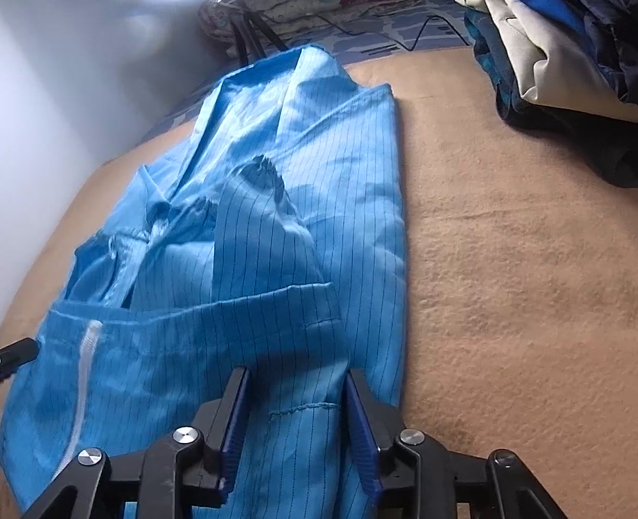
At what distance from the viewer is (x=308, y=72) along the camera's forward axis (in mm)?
293

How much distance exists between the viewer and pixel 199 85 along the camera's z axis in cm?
82.0

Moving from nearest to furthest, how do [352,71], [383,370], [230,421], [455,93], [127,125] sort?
[230,421] → [383,370] → [455,93] → [352,71] → [127,125]

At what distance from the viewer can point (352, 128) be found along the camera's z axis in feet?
0.73

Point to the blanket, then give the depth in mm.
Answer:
(550, 293), 104 mm

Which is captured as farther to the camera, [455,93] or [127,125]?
[127,125]

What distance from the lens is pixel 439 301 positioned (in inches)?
4.77

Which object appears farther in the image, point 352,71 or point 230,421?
point 352,71

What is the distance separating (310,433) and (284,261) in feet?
0.20

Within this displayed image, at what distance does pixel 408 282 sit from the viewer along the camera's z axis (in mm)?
132

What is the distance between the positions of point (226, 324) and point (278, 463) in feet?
0.17

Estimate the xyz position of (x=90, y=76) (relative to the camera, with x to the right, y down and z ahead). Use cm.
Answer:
(-49.8, -43.6, 50.7)

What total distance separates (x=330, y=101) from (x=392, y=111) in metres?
0.08

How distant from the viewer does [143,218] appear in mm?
249

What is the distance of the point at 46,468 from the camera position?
11.6 cm

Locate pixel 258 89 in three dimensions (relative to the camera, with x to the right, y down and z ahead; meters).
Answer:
(-0.073, -0.221, 0.371)

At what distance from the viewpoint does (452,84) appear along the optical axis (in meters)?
0.25

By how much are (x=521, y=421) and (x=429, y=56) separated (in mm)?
382
